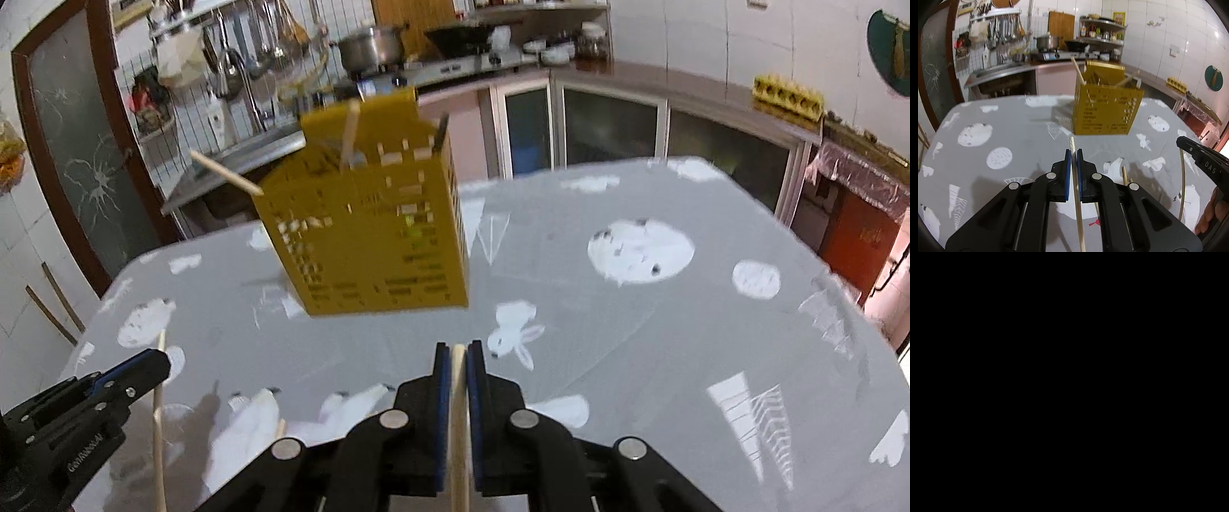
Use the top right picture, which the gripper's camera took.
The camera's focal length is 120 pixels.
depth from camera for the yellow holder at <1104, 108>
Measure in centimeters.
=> 25.2 centimeters
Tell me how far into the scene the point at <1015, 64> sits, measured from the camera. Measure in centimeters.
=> 97.7 centimeters
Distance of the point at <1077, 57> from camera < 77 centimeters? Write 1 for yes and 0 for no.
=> 0
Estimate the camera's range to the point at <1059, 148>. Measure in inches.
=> 10.0 inches
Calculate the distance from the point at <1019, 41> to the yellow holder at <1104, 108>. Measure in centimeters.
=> 139.5 centimeters
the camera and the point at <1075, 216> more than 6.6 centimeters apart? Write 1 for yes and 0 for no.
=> 1
